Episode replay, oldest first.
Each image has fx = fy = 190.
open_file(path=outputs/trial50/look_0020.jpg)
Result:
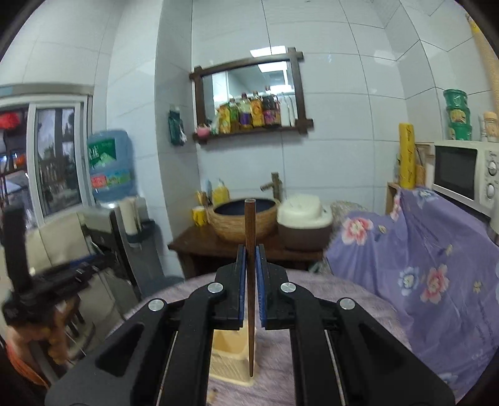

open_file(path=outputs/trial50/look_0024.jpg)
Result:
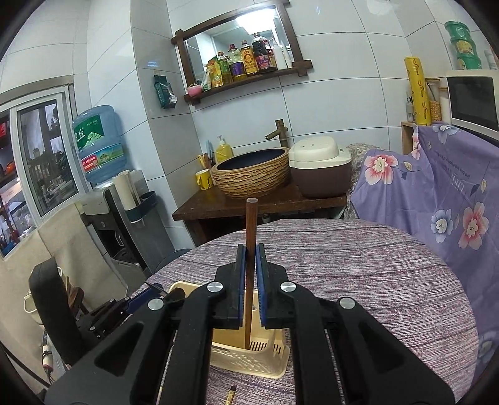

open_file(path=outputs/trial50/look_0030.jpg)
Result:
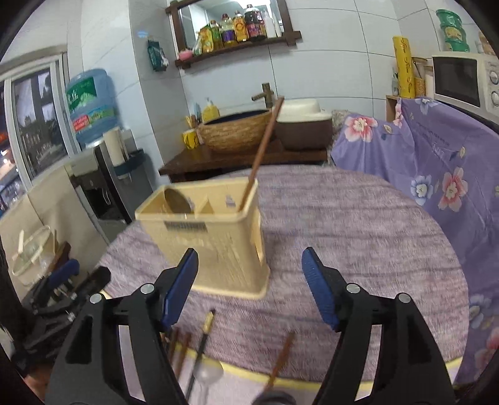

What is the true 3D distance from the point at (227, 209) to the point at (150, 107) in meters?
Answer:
0.878 metres.
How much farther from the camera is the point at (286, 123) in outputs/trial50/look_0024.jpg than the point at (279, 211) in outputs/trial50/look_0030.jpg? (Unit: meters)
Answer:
0.599 metres.
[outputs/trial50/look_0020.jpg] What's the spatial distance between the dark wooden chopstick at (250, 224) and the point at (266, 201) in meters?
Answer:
0.973 metres.
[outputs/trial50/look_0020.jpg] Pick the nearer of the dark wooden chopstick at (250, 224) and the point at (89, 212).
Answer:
The dark wooden chopstick at (250, 224).
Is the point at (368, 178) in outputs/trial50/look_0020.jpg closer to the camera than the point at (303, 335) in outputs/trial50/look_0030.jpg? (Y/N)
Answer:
N.
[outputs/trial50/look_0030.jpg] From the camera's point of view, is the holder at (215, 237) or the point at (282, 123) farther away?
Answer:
The point at (282, 123).
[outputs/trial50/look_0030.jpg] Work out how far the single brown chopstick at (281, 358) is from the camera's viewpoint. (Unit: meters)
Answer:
0.166 metres.
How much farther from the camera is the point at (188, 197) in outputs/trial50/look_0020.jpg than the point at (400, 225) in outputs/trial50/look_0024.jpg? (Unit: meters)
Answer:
0.662 metres.
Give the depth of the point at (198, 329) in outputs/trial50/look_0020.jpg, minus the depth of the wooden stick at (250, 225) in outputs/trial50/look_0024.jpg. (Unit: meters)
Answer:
-0.065 metres.
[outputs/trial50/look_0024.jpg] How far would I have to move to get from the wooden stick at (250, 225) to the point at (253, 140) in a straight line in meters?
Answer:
1.045 metres.
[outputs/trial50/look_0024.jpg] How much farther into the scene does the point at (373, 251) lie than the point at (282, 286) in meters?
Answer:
0.278 metres.
